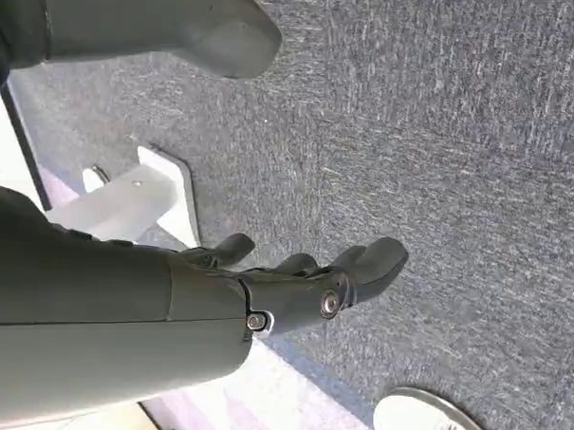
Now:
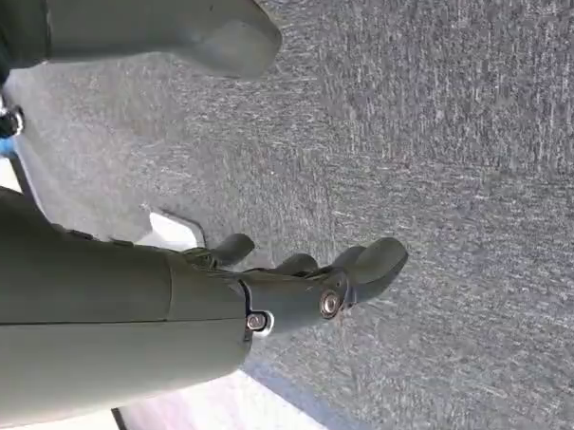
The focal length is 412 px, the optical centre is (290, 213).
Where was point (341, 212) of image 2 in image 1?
[329, 168]
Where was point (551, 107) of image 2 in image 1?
[549, 93]
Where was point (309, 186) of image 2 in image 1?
[301, 139]
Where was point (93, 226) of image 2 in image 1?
[79, 152]
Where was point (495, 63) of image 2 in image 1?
[503, 39]
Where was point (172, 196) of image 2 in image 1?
[161, 131]
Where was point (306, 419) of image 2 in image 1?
[275, 357]
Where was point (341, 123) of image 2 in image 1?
[339, 80]
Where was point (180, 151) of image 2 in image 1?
[173, 86]
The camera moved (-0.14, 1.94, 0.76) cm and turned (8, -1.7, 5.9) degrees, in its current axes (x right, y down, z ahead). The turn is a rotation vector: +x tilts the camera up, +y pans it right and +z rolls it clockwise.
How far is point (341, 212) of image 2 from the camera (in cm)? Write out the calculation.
Match in image 1: (329, 168)
Lens distortion: small
Without the rotation = (329, 168) rotated by (-8, 1.7, -5.9) degrees = (339, 221)
Parallax in y = 221 - 212 = 9 px, too small to triangulate
Depth by eye ≈ 79.7 cm
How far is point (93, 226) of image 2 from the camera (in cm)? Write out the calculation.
Match in image 1: (79, 152)
Lens distortion: small
Without the rotation = (79, 152) rotated by (-8, 1.7, -5.9) degrees = (94, 231)
Parallax in y = 231 - 226 = 5 px, too small to triangulate
Depth by eye ≈ 187.1 cm
